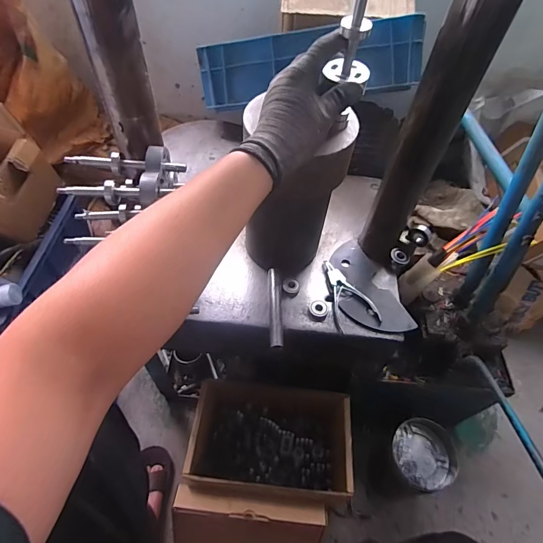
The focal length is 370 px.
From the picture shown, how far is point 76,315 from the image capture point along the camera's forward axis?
0.793 ft

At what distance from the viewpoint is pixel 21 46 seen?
33.62 inches

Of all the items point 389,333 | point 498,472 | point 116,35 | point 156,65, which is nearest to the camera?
point 116,35

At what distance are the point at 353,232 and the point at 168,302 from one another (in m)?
0.501

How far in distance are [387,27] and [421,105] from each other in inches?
12.83

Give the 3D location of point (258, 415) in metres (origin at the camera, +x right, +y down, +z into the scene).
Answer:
(-0.031, 0.343, 0.887)

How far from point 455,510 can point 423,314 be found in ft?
1.650

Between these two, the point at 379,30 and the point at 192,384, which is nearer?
the point at 379,30

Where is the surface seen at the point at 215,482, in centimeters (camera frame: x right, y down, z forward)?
(-10.5, 39.1, 69.1)

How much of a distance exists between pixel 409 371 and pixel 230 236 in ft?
1.852

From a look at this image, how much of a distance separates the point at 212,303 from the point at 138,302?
348 millimetres

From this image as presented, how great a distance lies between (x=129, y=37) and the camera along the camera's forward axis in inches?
16.48

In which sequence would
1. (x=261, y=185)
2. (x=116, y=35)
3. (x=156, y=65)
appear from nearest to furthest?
(x=261, y=185), (x=116, y=35), (x=156, y=65)

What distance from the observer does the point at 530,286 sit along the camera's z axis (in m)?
1.023

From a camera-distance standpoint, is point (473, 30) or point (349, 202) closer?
point (473, 30)

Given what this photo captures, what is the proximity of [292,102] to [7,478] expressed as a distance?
372 mm

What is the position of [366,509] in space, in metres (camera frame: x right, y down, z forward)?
(0.216, 0.539, 0.846)

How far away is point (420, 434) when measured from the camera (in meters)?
0.780

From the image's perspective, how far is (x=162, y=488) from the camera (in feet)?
2.731

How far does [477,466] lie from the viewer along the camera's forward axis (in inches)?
35.88

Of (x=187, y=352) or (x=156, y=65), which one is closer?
(x=187, y=352)

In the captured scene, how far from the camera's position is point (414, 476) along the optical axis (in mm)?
720

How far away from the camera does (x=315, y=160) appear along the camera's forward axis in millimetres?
447
